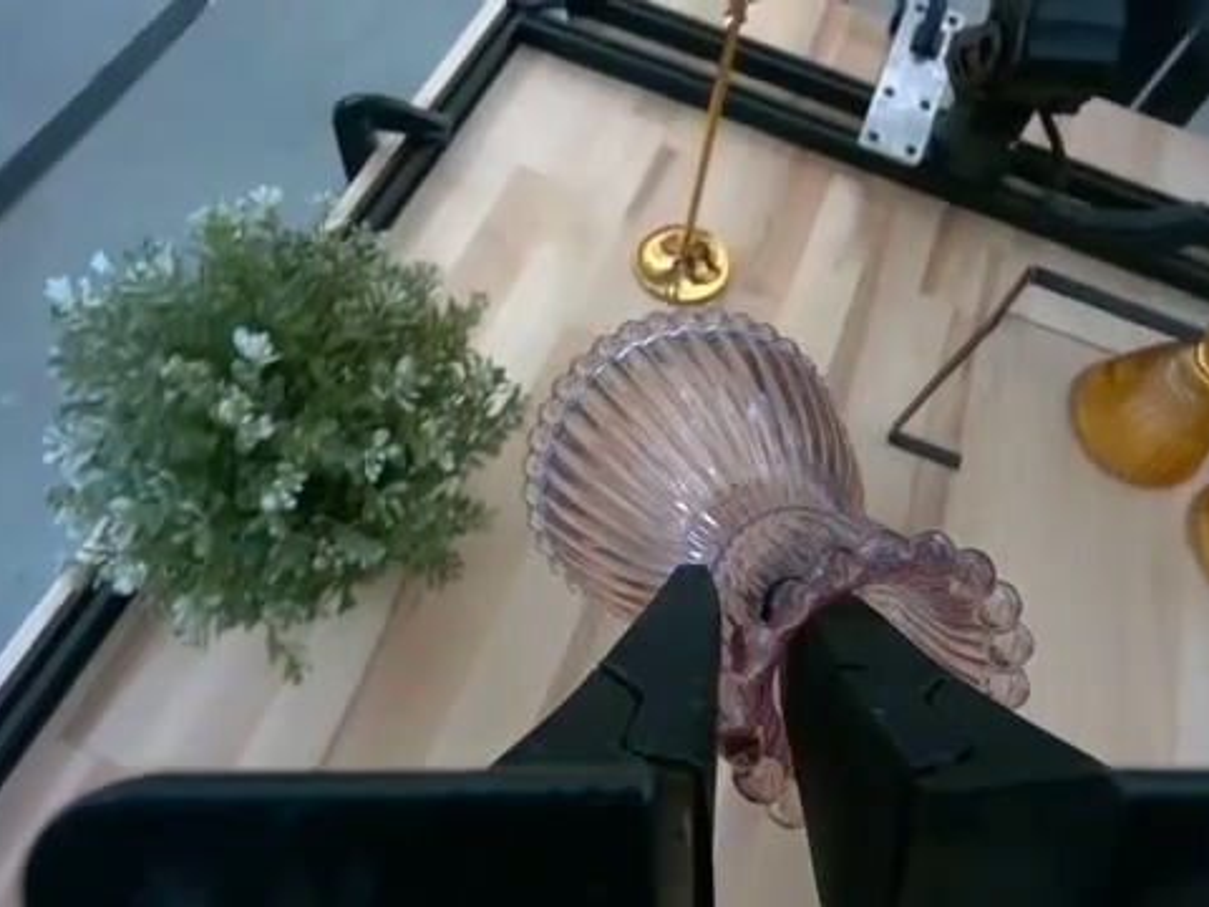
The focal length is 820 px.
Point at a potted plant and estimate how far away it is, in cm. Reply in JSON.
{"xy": [290, 406], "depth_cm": 29.2}
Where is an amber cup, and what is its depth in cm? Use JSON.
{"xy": [1157, 394], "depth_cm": 35.6}
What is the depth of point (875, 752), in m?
0.065
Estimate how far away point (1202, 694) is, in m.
0.339
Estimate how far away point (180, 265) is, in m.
0.288
